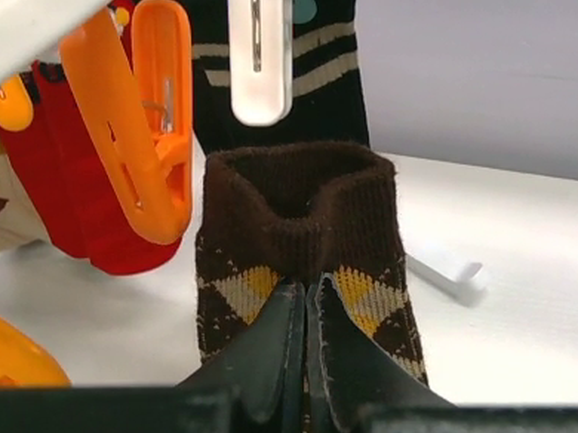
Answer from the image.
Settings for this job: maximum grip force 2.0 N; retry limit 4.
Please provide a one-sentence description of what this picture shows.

A dark gripper is positioned at a brown knitted item with a yellow and beige pattern, with orange and white clips and other red and dark fabric items nearby above a white surface.

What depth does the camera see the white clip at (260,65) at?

about 16.5 cm

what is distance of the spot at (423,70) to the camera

about 59.6 cm

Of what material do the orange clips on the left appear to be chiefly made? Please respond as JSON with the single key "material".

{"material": "plastic"}

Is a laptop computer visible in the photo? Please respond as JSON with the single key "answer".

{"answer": "no"}

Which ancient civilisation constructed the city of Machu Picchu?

The Inca civilisation

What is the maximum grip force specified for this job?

2.0 N

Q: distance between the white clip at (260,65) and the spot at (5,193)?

about 39.6 cm

